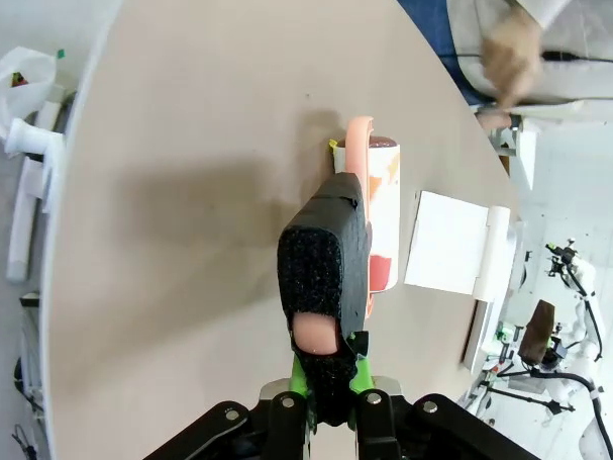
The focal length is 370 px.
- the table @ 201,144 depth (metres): 0.172
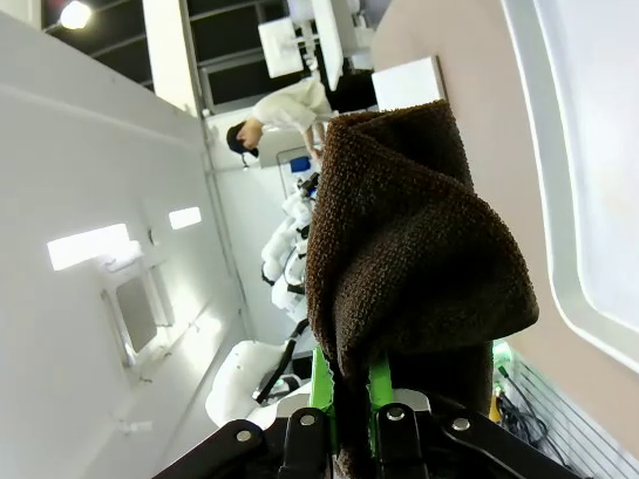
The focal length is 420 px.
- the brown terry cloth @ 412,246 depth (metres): 0.122
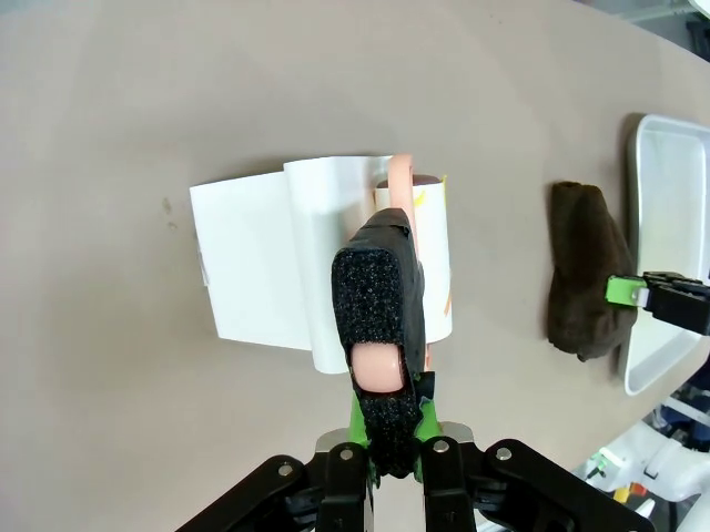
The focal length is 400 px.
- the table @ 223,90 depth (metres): 0.232
